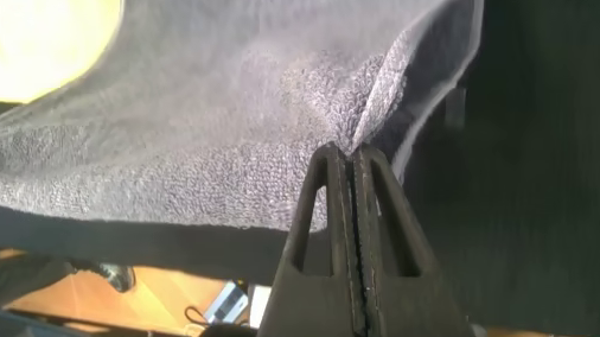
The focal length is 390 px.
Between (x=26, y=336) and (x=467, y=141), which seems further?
(x=26, y=336)

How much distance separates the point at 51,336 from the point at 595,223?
62.0cm

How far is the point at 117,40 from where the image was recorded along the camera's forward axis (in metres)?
0.401

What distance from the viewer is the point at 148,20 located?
388mm

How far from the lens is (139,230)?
45.1 cm

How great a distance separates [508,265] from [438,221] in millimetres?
61

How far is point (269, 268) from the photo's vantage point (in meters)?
0.384

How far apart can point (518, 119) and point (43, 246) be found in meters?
0.590

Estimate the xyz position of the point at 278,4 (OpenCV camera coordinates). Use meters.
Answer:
(-0.019, -0.142, 0.336)

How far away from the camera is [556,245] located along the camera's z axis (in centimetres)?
27.2

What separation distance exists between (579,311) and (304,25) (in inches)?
12.20

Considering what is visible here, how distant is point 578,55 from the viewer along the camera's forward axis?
24.9 cm

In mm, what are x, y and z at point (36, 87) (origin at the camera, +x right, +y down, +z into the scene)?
(-320, -99, 477)

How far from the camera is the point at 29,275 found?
127.5 centimetres

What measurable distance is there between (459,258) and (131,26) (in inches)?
14.94

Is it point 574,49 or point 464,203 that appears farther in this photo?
point 464,203

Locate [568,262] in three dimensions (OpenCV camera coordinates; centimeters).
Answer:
(19.6, 6.9, 27.0)

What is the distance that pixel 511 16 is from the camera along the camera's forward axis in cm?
26.2

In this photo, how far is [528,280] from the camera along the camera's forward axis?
284 millimetres

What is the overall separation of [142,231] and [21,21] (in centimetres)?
29.1

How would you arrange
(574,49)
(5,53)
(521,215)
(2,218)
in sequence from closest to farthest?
(574,49) → (521,215) → (5,53) → (2,218)

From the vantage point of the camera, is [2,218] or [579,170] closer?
[579,170]

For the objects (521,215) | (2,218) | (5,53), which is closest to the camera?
(521,215)
